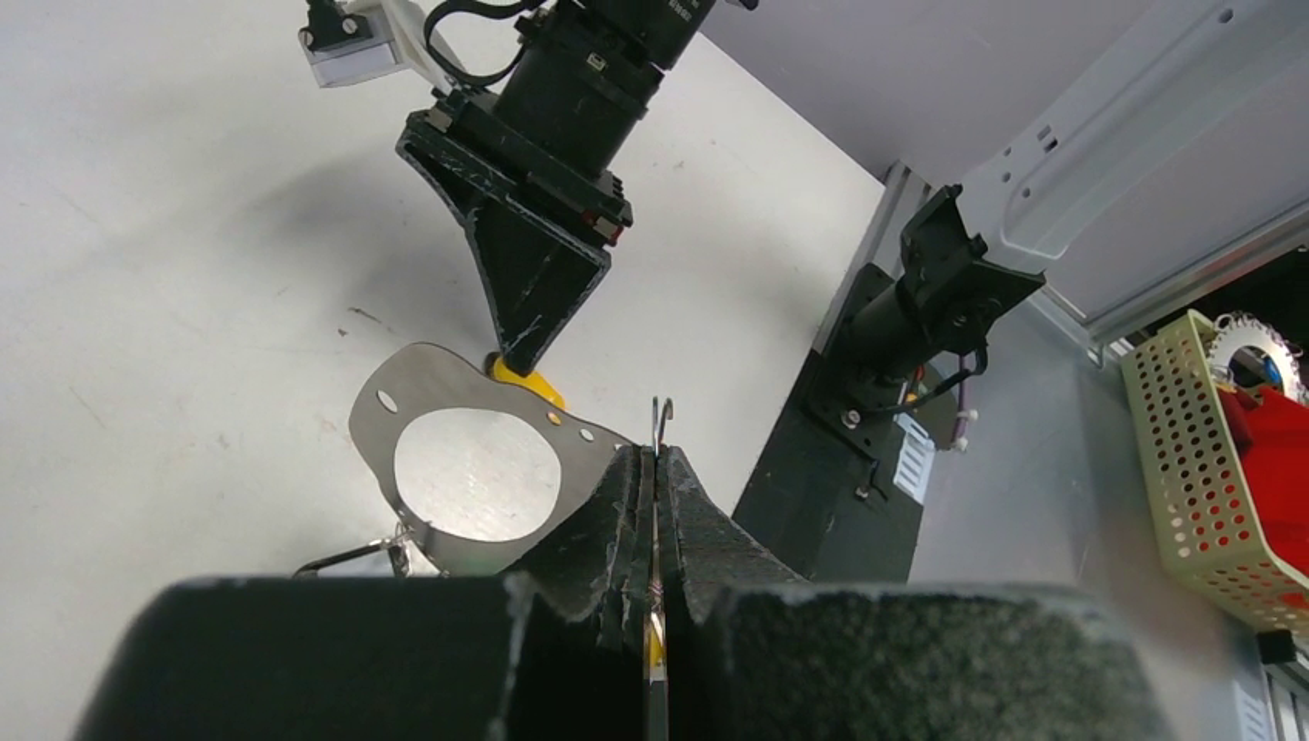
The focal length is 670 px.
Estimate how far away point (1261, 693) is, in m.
0.574
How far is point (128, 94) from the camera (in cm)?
35.5
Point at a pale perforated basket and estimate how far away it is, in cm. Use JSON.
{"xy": [1215, 551], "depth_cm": 56.1}
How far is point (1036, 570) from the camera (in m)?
0.516
